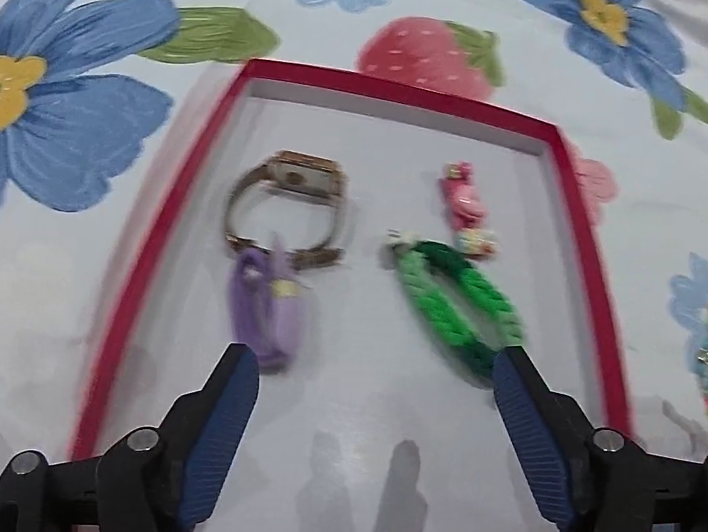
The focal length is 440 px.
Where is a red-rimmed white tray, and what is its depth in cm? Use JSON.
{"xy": [374, 525], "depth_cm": 14.3}
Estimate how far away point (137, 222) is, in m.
0.197
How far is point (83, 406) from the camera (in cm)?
11.7
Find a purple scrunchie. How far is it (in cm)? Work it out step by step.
Position in the image: (267, 316)
Edge pixels: (262, 250), (271, 369)
Size in pixels = √((271 - 262)² + (369 - 250)²) = 119 px
Physical size ≈ 5.0 cm
Distance = focal length · physical size / size in pixels = 440 · 5.0 / 119 = 18.5 cm
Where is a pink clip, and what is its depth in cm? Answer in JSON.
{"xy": [465, 207], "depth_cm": 23.7}
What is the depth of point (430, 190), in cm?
25.2
